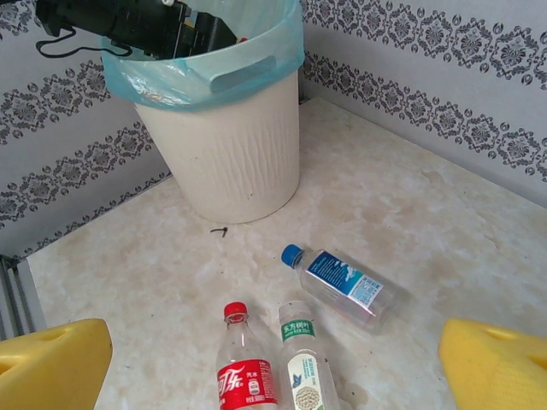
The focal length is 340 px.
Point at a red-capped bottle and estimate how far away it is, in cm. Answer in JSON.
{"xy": [244, 376], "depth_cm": 35.7}
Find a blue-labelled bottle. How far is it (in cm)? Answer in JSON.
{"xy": [357, 294], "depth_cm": 41.1}
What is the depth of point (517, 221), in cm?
51.5
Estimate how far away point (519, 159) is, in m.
0.529
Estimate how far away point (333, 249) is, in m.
0.524
